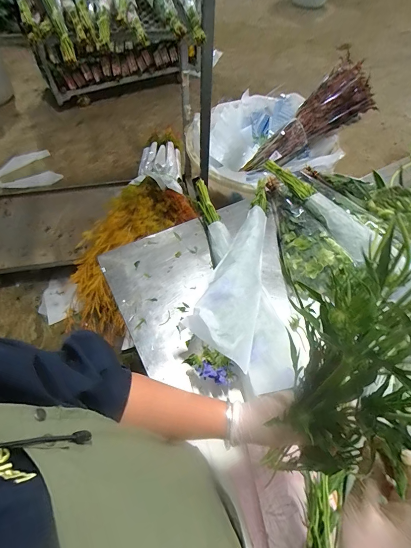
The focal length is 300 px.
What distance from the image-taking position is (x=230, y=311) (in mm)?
592

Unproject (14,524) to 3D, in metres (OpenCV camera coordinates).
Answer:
(-0.093, 0.122, 0.147)

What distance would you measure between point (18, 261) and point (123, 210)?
2.160 ft

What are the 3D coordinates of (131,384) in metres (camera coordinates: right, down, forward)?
(-0.087, 0.131, 0.358)

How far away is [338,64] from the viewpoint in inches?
54.44

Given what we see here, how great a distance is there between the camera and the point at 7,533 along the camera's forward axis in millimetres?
144

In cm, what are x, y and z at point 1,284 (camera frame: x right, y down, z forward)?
(-99.2, 5.0, 147.0)

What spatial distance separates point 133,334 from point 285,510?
42.8 centimetres

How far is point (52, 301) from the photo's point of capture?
1.47m

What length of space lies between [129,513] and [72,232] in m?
1.51

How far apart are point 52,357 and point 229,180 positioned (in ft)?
3.70

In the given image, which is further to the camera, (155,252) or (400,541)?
(155,252)

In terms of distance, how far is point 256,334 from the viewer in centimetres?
61.3

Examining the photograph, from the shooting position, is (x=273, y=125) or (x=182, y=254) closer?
(x=182, y=254)

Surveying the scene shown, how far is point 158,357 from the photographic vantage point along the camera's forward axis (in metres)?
0.65

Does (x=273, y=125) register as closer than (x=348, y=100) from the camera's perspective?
No

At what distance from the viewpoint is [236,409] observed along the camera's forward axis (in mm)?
384

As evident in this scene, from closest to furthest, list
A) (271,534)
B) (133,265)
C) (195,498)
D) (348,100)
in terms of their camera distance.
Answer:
1. (195,498)
2. (271,534)
3. (133,265)
4. (348,100)

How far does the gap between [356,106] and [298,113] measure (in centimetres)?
23.8

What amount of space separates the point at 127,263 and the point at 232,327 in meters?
0.35

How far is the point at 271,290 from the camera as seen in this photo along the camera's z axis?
29.27 inches

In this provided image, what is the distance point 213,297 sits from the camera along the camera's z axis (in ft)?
1.98

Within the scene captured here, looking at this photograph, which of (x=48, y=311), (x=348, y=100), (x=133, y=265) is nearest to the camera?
(x=133, y=265)
